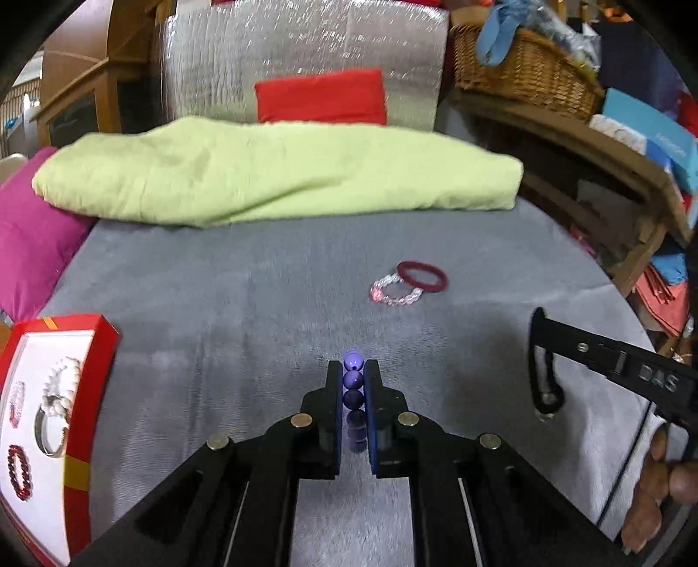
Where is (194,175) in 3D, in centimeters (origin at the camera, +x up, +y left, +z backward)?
(17.0, 21.1, -29.6)

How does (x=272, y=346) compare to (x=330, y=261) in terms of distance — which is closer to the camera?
(x=272, y=346)

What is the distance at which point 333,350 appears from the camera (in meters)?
0.20

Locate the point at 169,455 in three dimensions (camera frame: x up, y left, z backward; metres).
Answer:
(-0.107, 0.122, -0.129)

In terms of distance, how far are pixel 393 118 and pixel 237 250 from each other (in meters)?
0.79

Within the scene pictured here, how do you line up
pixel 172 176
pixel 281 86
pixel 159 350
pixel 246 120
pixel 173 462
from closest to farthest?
pixel 173 462
pixel 159 350
pixel 172 176
pixel 281 86
pixel 246 120

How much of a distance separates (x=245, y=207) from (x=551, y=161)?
89.7 cm

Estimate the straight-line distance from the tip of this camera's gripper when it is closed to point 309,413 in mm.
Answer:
46

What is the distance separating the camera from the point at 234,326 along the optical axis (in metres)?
0.21

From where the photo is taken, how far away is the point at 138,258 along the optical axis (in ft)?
0.90

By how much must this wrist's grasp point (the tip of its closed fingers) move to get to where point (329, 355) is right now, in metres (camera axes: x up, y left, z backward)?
(-0.007, 0.014, -0.068)

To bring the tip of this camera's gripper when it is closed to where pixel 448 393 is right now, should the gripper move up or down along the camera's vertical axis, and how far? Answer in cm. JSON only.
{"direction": "down", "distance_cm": 3.3}

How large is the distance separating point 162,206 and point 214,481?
1.198ft

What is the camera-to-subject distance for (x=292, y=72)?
61.4cm

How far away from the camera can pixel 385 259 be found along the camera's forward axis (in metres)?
0.29

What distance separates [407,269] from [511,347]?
0.431 feet

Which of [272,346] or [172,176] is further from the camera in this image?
[172,176]

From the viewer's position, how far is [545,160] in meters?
0.62

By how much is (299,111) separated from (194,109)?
396 millimetres

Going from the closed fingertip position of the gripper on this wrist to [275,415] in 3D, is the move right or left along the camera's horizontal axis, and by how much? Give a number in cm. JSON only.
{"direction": "left", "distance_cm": 4.8}

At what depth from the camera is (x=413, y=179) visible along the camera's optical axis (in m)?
0.36

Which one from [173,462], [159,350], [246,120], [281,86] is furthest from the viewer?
[246,120]

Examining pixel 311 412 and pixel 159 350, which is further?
pixel 159 350

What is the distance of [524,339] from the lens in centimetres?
21.5

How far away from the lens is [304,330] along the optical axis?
215mm

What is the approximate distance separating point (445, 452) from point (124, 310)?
1.023ft

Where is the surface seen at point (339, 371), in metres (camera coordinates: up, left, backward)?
(-0.031, 0.004, -0.112)
